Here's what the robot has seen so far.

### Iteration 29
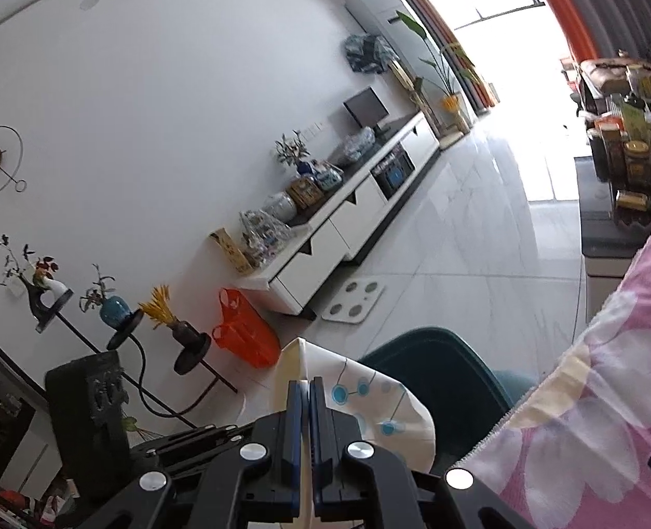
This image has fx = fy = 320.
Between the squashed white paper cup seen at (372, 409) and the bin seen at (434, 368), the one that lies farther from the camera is the bin.
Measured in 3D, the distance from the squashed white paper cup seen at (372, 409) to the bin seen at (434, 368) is 16 centimeters.
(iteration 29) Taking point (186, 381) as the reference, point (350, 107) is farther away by 79 centimeters.

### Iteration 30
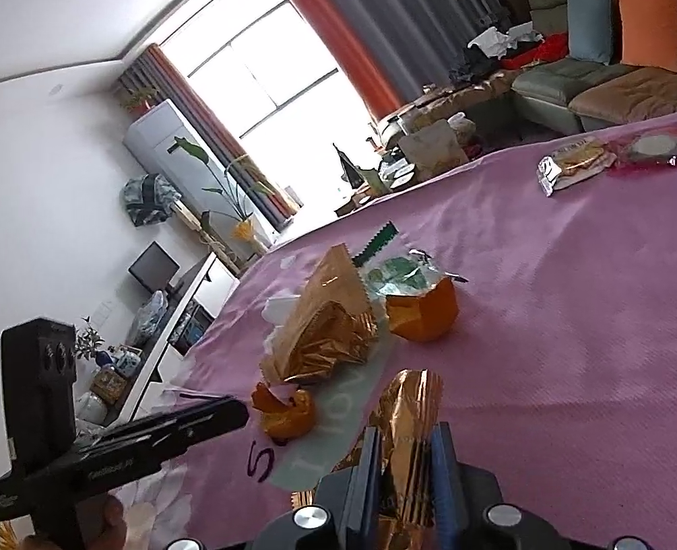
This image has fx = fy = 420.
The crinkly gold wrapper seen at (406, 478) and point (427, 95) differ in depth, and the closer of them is the crinkly gold wrapper seen at (406, 478).
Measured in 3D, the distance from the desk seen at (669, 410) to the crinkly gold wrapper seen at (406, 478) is 10 centimeters.
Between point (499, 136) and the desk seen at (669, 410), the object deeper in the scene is point (499, 136).
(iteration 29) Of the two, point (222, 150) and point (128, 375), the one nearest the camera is point (128, 375).
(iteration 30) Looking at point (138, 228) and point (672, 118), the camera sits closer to point (672, 118).
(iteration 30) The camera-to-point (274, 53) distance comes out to 352 centimeters.
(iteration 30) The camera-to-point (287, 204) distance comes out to 397 centimeters.
